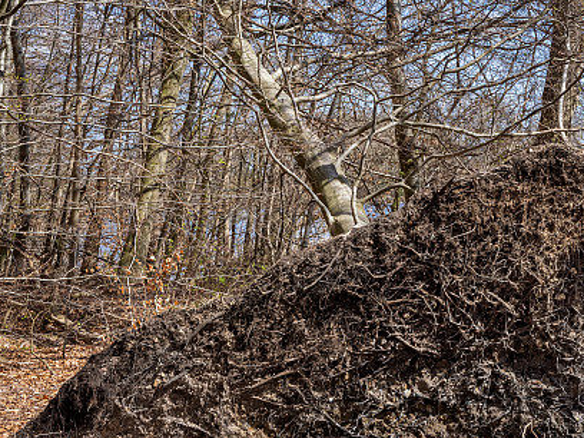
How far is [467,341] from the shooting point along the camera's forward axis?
531 cm

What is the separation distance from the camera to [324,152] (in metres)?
10.1

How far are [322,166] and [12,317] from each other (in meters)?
5.52

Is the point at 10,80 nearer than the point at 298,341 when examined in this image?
No

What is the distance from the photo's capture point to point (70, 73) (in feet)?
52.7

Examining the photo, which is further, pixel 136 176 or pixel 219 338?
pixel 136 176

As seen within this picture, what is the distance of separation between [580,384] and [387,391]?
1.20 meters

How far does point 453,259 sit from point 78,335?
27.2 ft

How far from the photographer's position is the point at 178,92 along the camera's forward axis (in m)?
13.8

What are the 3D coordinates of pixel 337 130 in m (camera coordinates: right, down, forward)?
(0.56, -1.09, 10.63)

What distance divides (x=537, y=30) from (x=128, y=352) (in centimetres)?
714

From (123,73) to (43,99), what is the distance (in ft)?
4.29

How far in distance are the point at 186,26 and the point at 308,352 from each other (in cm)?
632

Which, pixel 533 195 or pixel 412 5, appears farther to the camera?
pixel 412 5

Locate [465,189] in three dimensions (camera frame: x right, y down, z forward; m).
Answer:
(1.13, -0.19, 5.53)

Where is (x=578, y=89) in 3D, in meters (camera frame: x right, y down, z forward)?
(3.53, -1.59, 10.30)

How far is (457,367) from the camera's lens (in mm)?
5285

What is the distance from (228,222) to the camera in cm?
1512

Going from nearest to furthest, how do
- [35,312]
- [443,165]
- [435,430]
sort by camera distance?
[435,430]
[443,165]
[35,312]

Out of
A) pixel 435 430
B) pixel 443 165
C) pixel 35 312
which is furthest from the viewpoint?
pixel 35 312

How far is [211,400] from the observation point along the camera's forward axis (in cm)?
526

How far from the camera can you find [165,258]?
1257 cm

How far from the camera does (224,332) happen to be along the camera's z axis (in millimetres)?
5363
